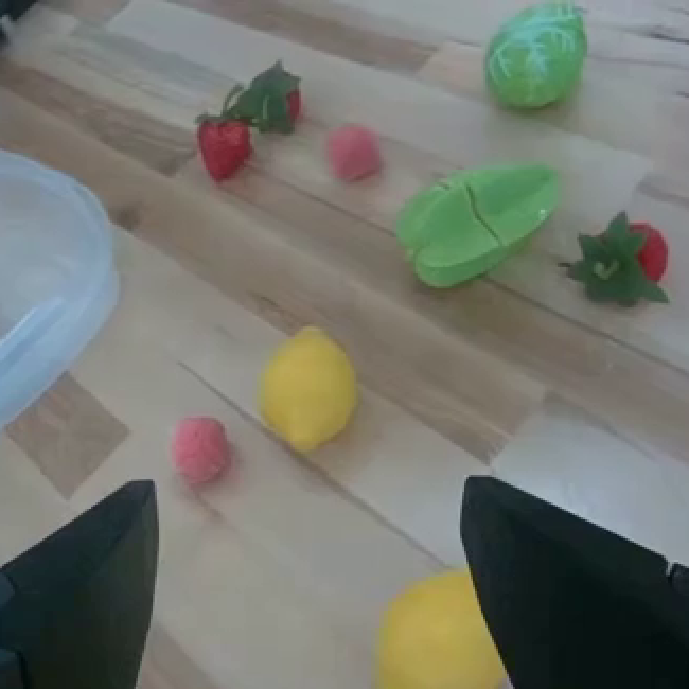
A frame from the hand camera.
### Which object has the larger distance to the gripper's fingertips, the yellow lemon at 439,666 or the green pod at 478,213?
green pod

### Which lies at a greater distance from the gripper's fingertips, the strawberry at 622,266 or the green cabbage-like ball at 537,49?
green cabbage-like ball

